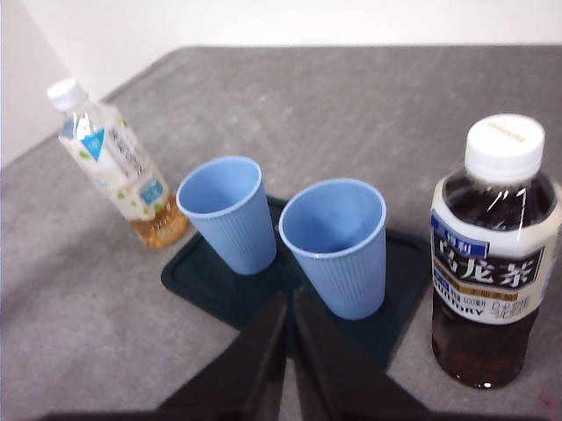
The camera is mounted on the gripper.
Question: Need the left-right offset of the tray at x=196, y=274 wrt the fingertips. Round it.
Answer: left: 4 inches

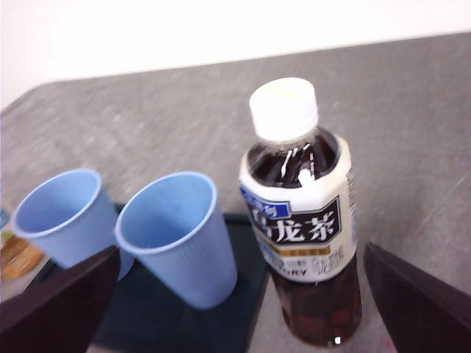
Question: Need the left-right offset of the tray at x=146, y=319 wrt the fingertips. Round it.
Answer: left: 4 inches

